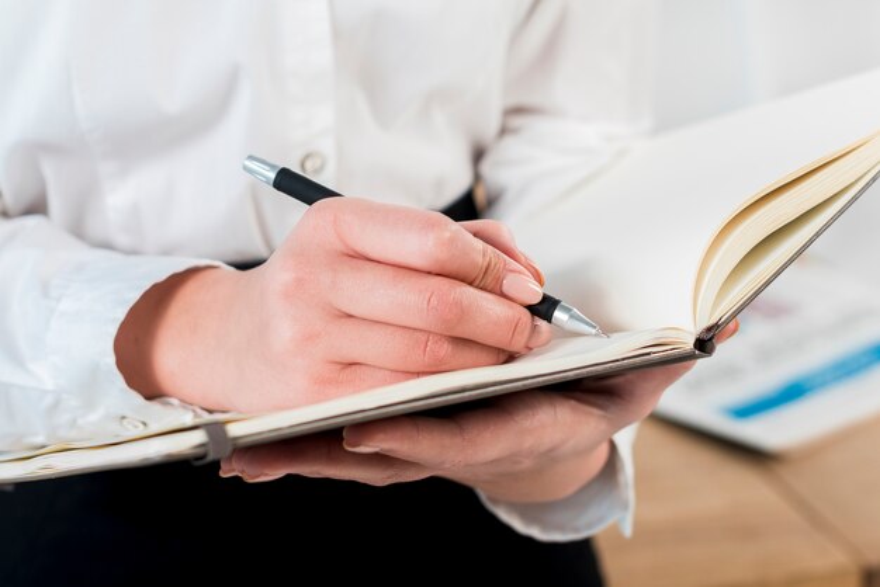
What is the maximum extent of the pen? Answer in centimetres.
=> Around 13.3 centimetres.
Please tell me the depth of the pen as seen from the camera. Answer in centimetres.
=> Around 54.9 centimetres.
